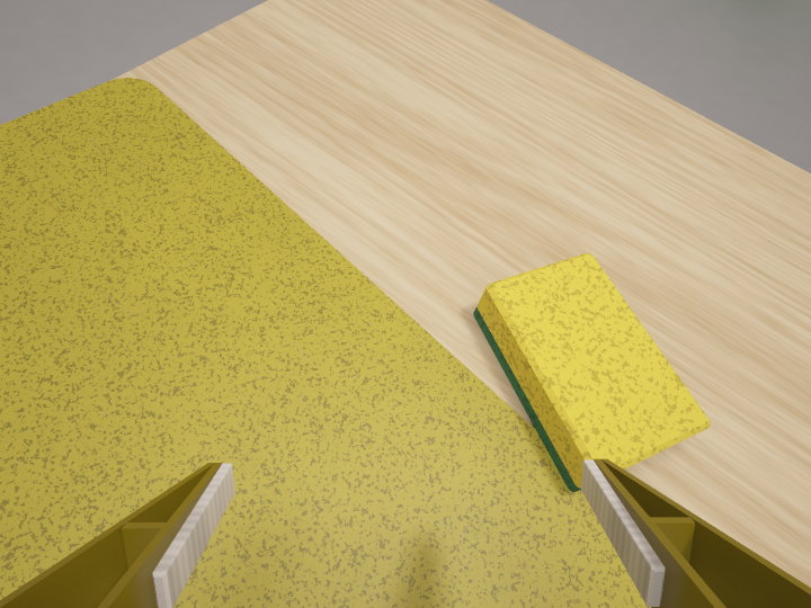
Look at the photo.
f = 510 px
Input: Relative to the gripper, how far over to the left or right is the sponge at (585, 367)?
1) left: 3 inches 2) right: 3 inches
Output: 2
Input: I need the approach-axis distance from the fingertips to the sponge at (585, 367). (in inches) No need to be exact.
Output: 3 inches
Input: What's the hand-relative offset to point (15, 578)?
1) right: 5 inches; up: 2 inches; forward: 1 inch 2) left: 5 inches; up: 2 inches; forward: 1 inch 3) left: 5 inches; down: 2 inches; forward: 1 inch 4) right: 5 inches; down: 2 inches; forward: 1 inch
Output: 3
